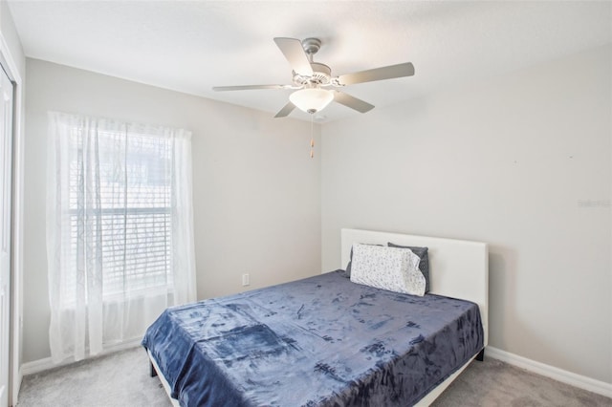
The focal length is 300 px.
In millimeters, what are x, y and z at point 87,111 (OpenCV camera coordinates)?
(-1842, -778, 2529)

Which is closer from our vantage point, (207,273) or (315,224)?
(207,273)

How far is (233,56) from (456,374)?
278 centimetres

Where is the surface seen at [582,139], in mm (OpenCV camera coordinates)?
(2035, -467, 2205)

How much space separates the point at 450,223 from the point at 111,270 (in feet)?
10.3

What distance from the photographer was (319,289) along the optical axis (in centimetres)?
282

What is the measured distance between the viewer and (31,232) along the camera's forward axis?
7.57 feet

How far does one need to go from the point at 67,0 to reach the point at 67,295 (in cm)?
210

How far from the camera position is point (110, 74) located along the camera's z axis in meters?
2.62

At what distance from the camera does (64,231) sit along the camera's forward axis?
237cm

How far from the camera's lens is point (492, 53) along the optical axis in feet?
7.30

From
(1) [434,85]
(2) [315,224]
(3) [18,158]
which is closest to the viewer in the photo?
(3) [18,158]

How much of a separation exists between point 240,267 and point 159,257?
915 millimetres

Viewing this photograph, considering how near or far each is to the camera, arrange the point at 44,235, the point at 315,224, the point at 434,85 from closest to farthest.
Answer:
1. the point at 44,235
2. the point at 434,85
3. the point at 315,224

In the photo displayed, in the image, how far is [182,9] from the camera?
68.1 inches

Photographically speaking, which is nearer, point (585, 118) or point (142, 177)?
point (585, 118)

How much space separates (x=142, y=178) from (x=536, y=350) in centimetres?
364

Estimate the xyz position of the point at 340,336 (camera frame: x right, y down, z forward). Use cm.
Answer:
(22, 83, 186)

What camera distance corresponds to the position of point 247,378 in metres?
1.42

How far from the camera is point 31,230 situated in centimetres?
231

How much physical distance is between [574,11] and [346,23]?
1326 mm

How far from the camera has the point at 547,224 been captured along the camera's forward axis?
7.71 ft
